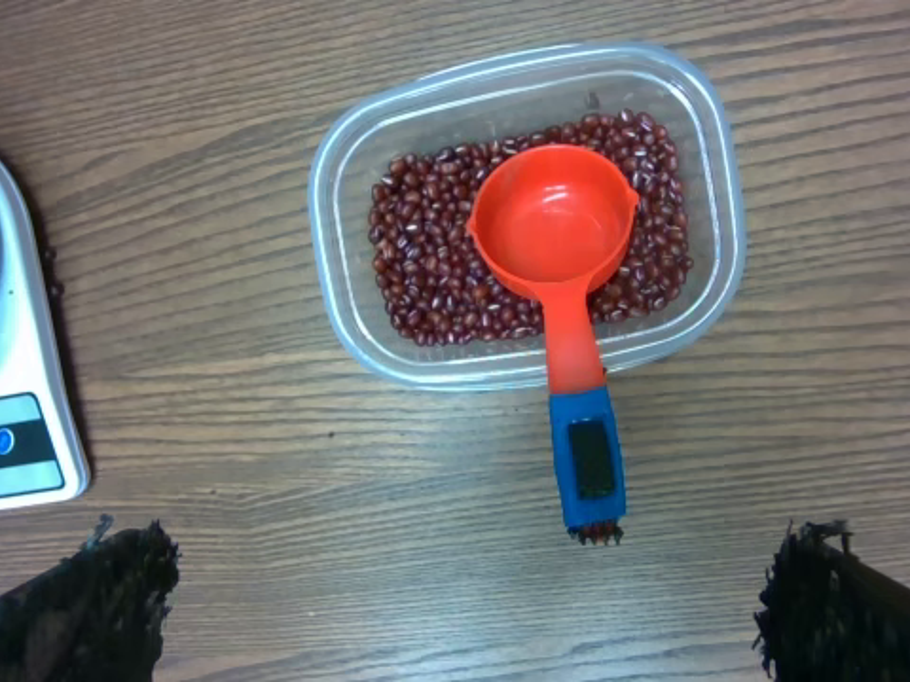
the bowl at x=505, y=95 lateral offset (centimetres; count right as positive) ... +1
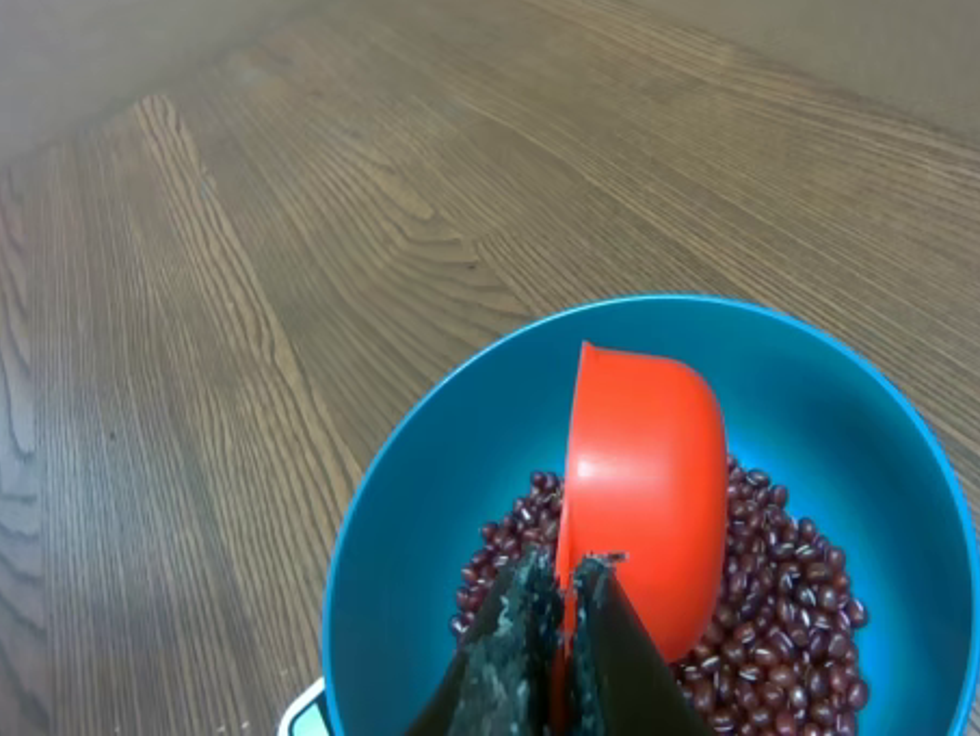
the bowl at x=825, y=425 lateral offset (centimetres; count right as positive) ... +8
